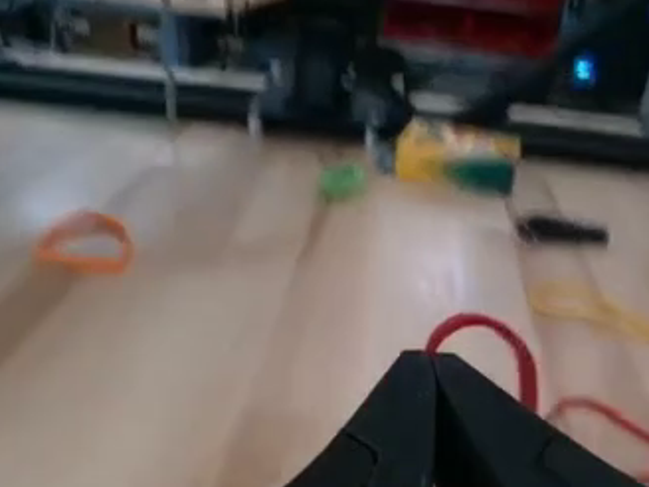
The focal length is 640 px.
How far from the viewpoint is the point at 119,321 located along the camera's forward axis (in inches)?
12.71

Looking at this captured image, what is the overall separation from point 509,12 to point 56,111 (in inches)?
134.48

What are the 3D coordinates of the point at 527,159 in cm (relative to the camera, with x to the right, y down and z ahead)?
(19.0, -7.8, 59.0)

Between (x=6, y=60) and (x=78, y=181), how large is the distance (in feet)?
0.96

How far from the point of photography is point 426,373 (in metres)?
0.09

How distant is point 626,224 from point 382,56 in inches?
11.75

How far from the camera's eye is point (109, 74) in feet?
2.19

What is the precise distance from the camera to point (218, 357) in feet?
0.99

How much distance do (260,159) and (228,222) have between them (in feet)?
0.41

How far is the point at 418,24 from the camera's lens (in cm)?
386.9

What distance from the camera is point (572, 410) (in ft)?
0.91

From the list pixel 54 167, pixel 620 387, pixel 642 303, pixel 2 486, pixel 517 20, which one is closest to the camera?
pixel 2 486

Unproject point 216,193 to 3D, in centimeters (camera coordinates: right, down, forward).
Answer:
(-7.7, -3.6, 47.2)

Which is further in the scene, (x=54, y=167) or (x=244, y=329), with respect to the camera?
(x=54, y=167)

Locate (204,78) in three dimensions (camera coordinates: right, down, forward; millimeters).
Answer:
(-121, -169, 678)

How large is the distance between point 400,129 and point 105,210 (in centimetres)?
27.5

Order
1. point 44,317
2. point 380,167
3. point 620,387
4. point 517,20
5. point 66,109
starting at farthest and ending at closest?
point 517,20 → point 66,109 → point 380,167 → point 44,317 → point 620,387

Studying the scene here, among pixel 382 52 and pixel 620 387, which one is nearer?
pixel 620 387

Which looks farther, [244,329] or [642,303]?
[642,303]

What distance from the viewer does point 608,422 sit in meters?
0.27

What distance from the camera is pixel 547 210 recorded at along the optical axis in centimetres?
48.3

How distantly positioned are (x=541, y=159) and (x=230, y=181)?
11.52 inches

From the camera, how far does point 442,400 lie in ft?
0.28
